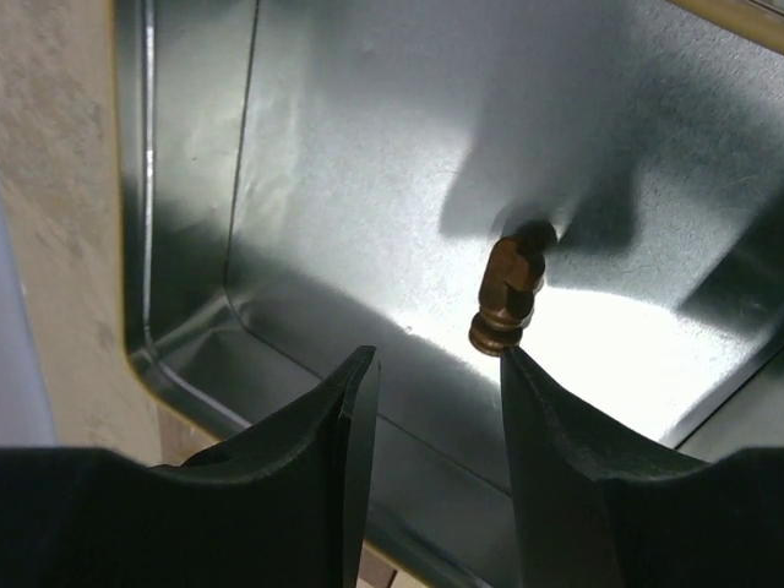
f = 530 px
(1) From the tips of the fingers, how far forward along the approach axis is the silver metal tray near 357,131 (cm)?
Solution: 6.7 cm
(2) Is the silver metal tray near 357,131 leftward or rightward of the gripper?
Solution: left
